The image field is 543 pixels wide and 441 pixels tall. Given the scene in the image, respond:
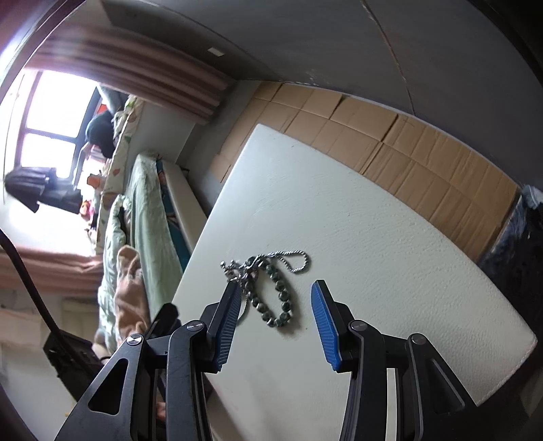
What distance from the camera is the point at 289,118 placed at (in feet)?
2.820

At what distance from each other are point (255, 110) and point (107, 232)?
1077 millimetres

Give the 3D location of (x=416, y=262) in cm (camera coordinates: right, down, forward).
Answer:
(9.2, 1.9, 11.3)

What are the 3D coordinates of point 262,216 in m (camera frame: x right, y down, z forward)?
(-0.013, -0.018, 0.222)

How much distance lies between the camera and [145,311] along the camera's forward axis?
486 millimetres

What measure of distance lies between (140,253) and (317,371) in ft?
2.239

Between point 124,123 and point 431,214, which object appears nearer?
point 431,214

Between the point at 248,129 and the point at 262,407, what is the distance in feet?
3.902

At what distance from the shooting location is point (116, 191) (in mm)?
1363

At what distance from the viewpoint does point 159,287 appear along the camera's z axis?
486 mm

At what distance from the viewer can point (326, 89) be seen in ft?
2.388

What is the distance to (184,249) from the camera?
0.712m

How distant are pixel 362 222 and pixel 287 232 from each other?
0.241 ft

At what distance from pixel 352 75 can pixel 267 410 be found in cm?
83.1

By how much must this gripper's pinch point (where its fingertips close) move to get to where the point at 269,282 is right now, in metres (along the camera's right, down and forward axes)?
(-0.006, 0.012, 0.074)

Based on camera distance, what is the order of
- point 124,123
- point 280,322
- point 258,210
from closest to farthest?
point 280,322, point 258,210, point 124,123

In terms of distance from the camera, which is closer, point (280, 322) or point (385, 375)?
point (385, 375)

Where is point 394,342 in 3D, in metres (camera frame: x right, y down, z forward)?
(0.048, 0.044, 0.066)

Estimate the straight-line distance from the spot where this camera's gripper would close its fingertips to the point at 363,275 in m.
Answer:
0.064

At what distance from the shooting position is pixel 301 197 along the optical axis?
18.8 centimetres

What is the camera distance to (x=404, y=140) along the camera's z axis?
504mm

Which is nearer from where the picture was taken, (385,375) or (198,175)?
(385,375)

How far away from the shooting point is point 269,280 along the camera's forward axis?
203 mm

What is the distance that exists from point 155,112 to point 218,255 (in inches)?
61.36

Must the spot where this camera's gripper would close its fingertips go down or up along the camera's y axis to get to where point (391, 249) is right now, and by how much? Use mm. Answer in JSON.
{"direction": "up", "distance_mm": 26}

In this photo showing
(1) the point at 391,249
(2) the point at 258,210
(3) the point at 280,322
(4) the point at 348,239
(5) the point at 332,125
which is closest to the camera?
(1) the point at 391,249

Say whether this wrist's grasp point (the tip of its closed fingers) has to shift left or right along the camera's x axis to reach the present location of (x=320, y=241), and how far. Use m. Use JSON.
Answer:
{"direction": "right", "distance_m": 0.037}
